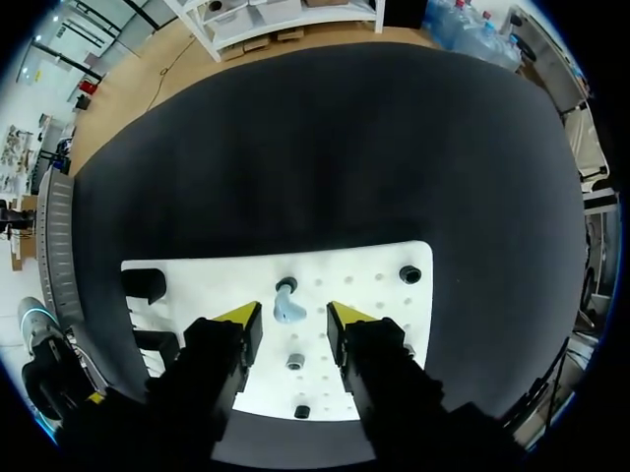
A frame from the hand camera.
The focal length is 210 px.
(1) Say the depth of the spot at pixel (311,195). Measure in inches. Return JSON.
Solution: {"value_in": 5.5}
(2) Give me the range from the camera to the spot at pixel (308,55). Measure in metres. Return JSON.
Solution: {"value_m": 0.145}
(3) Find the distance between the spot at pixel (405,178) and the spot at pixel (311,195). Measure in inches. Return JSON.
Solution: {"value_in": 2.6}
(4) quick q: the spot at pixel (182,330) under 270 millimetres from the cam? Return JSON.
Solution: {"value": true}
